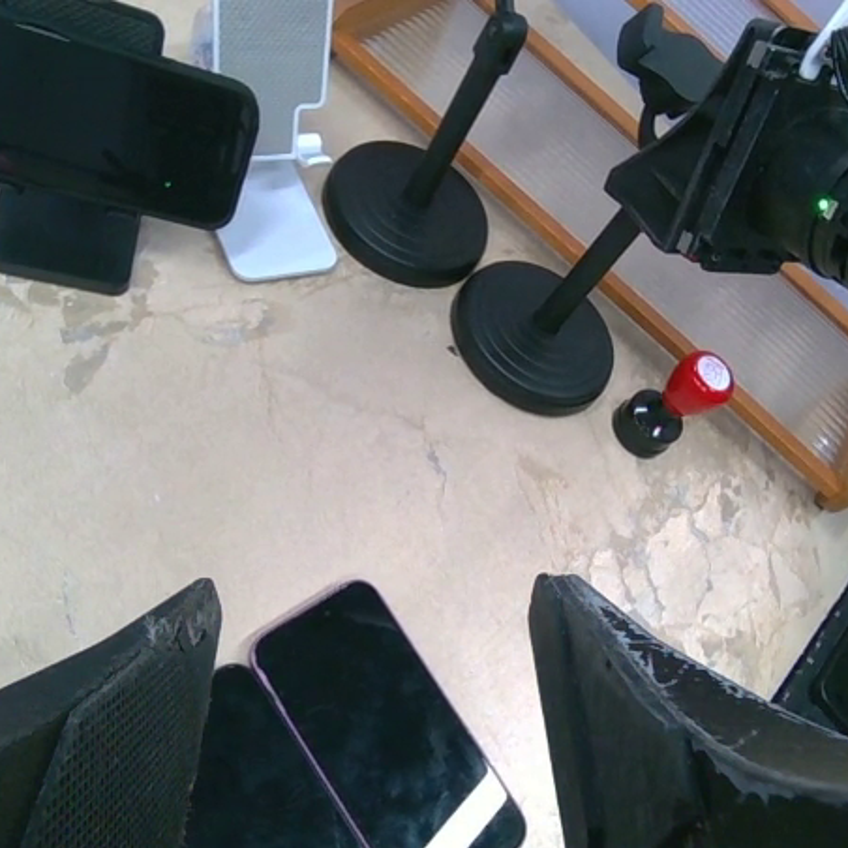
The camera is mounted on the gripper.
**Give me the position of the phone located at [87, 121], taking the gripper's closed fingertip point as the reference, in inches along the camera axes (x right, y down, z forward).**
[-5.9, -7.0, 8.4]

